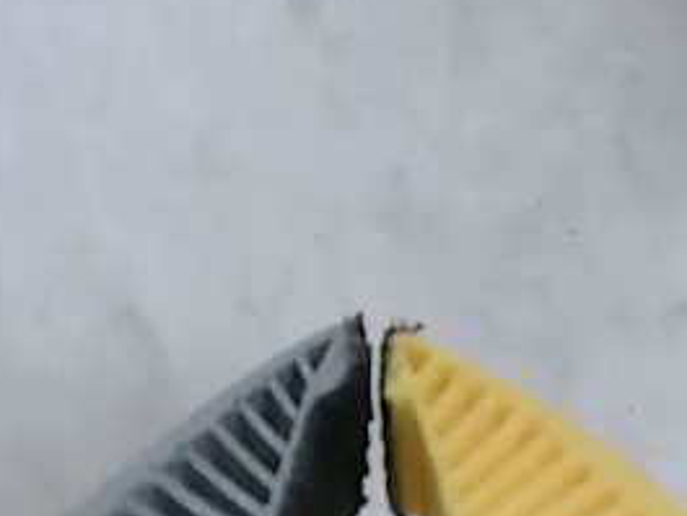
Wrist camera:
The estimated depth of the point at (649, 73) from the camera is 0.210 m.
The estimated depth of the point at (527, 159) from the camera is 0.216 m.
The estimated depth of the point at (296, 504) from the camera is 0.110 m.
